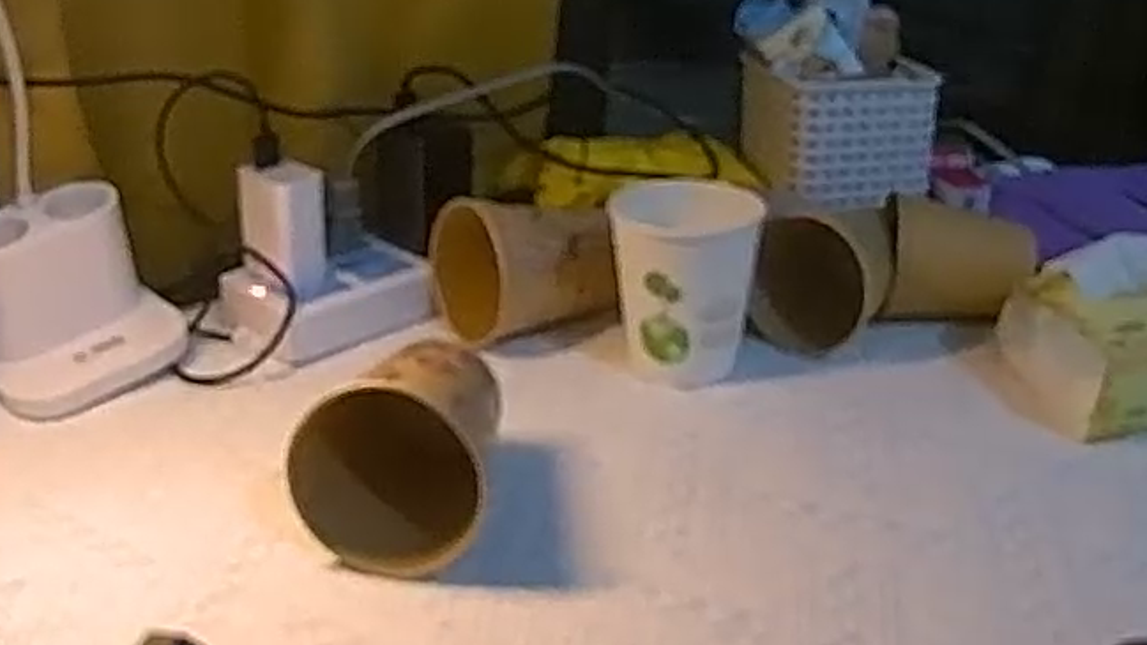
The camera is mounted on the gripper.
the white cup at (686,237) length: 3.9 inches
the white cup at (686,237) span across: 2.4 inches
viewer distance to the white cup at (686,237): 18.4 inches
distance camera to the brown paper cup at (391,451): 15.8 inches
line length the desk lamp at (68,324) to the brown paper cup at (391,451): 8.2 inches
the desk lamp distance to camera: 18.8 inches
